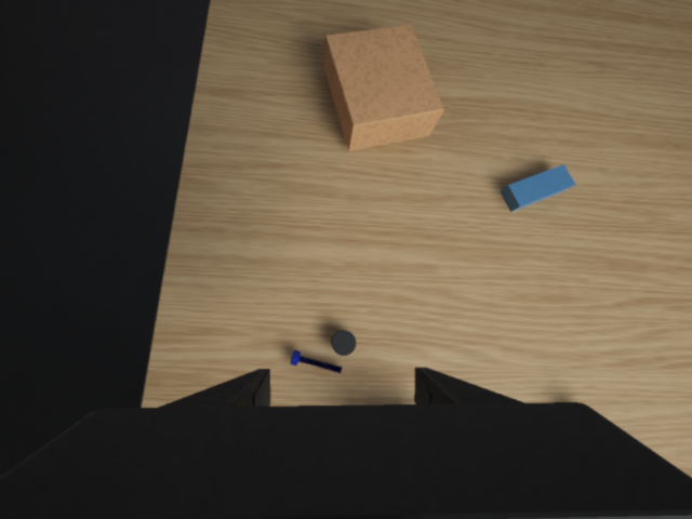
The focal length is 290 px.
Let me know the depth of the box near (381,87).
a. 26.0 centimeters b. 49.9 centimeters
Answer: a.
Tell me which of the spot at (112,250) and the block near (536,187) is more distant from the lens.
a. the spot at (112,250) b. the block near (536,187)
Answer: a.
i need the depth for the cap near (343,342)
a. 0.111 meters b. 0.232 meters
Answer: b.
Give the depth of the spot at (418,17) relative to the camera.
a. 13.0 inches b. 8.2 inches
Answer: a.
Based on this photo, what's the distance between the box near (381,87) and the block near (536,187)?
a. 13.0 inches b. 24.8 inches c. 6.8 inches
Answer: c.
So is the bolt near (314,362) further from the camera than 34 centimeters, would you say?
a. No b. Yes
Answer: a.
